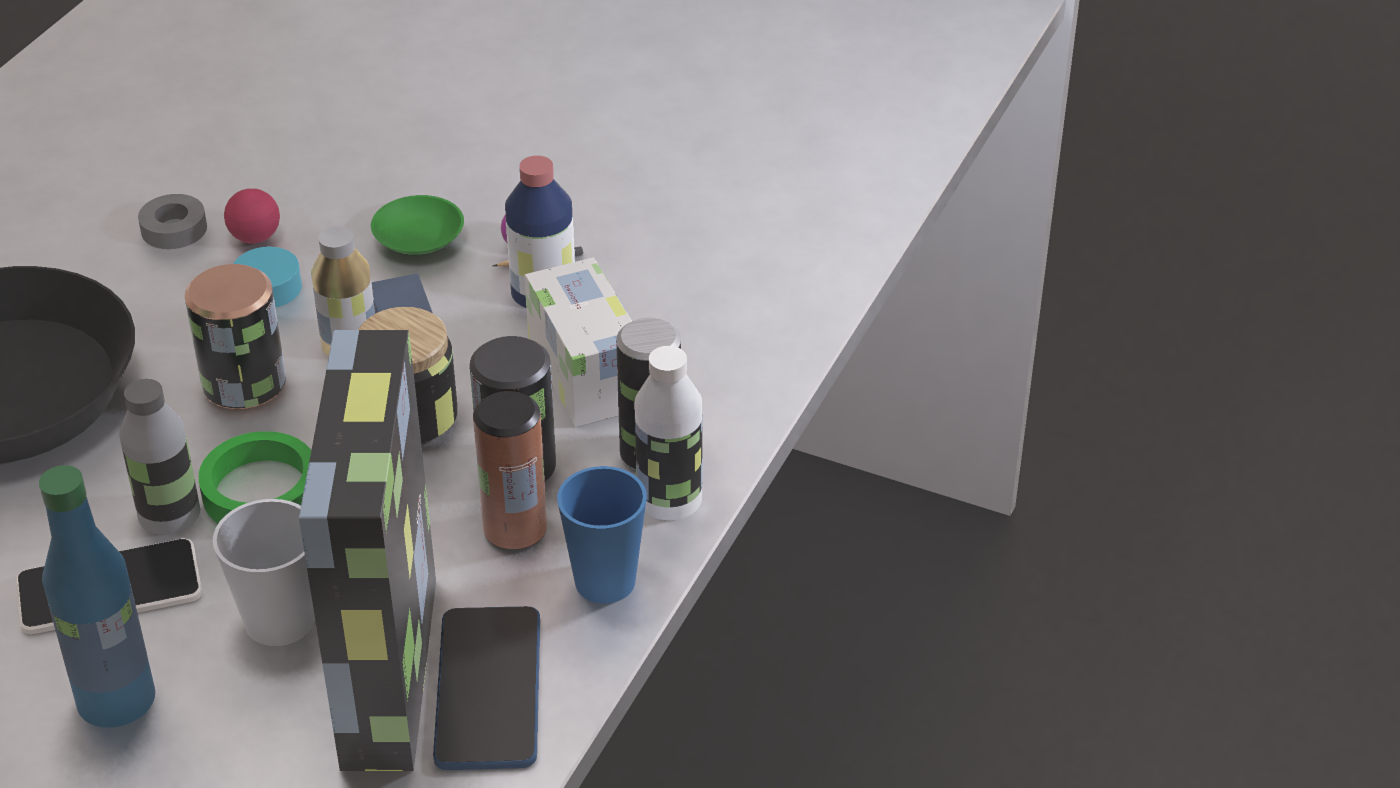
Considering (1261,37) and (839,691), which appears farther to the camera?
(1261,37)

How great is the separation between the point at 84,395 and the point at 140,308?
0.419 ft

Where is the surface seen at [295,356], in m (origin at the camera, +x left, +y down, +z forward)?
(0.363, -0.034, 2.074)

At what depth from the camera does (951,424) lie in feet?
9.82

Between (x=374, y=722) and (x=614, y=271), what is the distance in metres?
0.62

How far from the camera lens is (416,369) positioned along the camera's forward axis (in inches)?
76.00

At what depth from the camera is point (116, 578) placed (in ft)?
5.48

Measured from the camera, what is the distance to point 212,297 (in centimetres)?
196.3

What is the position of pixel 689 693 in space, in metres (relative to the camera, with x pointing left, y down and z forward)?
(0.013, 0.365, 2.818)

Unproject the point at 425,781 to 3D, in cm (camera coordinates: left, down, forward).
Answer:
(20.4, 28.7, 171.2)

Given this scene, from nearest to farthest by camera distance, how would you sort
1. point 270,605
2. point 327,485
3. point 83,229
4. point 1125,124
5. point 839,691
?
point 327,485, point 270,605, point 83,229, point 839,691, point 1125,124

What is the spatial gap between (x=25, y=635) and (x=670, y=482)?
20.70 inches

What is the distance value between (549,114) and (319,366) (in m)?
0.43

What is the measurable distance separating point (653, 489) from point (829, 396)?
1.18 metres

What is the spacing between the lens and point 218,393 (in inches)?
79.03

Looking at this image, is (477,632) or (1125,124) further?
(1125,124)

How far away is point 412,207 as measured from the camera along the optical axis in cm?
222.2

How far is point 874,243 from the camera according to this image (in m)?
2.20

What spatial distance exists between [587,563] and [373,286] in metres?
0.43

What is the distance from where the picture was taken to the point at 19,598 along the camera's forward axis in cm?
184.0

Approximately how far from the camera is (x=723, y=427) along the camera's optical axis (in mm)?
2003

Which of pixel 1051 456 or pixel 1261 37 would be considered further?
pixel 1261 37

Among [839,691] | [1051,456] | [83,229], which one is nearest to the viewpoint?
[83,229]
